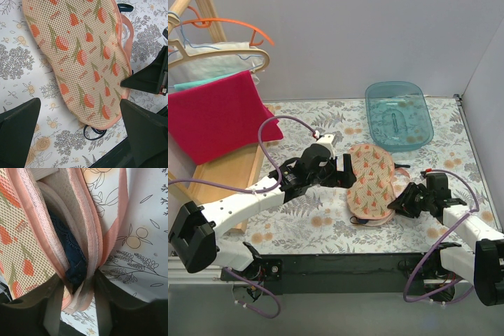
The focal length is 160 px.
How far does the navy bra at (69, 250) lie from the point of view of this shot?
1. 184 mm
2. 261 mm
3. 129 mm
3
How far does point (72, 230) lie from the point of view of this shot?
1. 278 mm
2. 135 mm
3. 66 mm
2
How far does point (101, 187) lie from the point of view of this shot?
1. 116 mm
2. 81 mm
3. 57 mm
1
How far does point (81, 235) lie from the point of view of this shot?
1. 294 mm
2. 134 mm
2
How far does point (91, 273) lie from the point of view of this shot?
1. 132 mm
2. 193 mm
1
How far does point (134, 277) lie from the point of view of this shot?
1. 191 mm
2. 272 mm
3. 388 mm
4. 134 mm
4
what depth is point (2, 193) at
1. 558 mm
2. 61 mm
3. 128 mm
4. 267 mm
3
